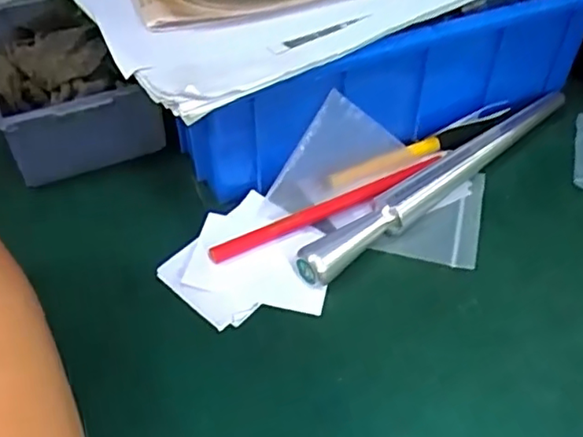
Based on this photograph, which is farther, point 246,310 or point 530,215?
point 530,215

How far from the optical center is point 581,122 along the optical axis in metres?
0.393

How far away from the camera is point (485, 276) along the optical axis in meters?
0.328

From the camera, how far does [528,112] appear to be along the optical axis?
403mm

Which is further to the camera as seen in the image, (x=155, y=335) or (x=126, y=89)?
(x=126, y=89)

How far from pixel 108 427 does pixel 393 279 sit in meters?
0.158

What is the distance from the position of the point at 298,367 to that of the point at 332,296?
0.151 ft

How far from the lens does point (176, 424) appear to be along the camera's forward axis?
0.273m

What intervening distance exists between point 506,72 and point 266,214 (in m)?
0.184

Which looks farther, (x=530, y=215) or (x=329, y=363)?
(x=530, y=215)

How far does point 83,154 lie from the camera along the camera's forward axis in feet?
1.248

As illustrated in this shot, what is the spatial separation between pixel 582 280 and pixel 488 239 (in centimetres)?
5.2

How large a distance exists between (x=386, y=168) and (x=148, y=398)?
194mm

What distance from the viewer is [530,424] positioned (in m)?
0.267

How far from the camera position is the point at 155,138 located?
388 mm

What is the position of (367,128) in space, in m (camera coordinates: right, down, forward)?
(0.044, -0.053, 0.361)

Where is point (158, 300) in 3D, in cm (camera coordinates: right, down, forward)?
(-7.0, 4.3, 32.1)

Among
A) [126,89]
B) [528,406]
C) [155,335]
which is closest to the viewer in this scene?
[528,406]

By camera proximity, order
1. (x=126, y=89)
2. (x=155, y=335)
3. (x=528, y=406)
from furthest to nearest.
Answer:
(x=126, y=89) → (x=155, y=335) → (x=528, y=406)

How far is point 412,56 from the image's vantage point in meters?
0.345

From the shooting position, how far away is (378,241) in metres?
0.334

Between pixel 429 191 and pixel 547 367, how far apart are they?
114 millimetres

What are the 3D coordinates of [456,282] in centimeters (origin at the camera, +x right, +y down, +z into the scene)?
(8.8, 3.4, 32.6)
